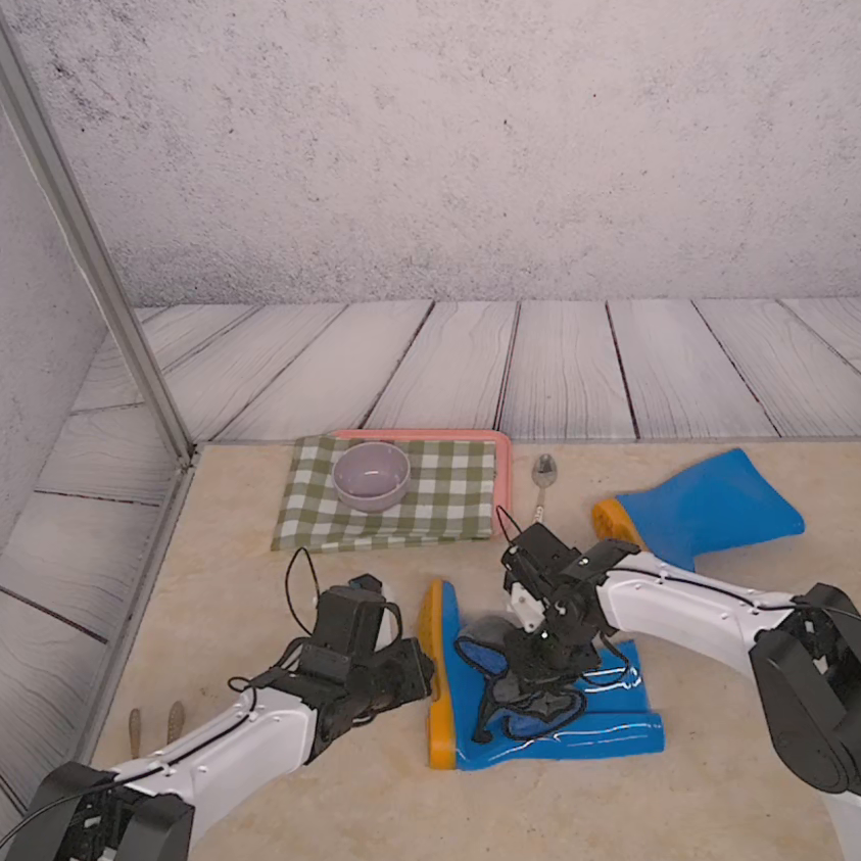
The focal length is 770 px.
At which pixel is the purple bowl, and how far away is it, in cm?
(372, 476), 113.9 cm
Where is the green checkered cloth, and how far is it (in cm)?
(449, 496), 116.0 cm
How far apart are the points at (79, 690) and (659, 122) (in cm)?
99.9
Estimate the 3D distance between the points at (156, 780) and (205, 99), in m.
0.752
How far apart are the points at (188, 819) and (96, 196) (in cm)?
82.1
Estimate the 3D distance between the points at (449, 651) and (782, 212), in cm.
69.0
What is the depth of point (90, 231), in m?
0.967
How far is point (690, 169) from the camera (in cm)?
94.2
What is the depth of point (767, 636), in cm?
56.2
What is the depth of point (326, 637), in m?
0.712
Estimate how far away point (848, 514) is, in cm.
114.3
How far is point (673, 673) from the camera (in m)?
0.975
